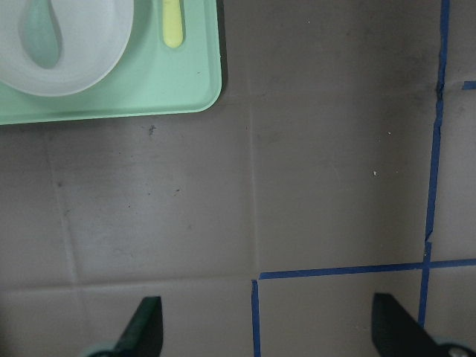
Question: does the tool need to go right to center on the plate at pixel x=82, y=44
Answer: no

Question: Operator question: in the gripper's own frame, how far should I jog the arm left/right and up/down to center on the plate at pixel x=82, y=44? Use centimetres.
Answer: left by 19.3 and up by 18.6

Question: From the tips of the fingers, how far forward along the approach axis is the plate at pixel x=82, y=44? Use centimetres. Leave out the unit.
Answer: 25.1

